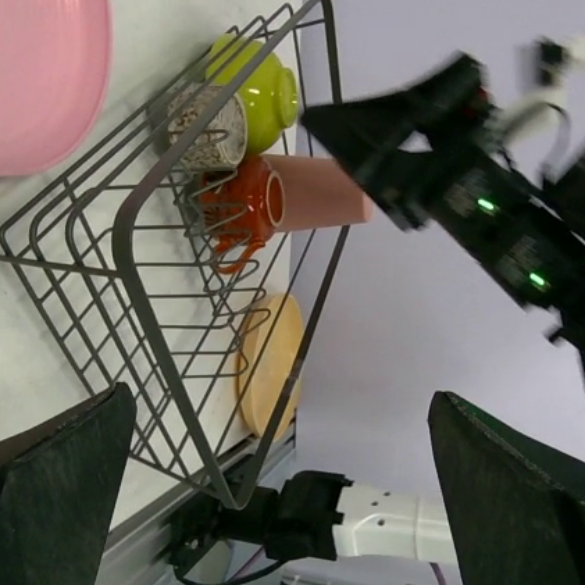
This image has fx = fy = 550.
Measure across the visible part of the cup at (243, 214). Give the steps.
Real span ≈ 7.8 cm
Opposite edges: (206, 225), (285, 203)
Apparent span = √((285 - 206)² + (225 - 203)²) = 82 px
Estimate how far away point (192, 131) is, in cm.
28.3
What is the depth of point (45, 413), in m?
0.356
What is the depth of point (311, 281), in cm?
85.4
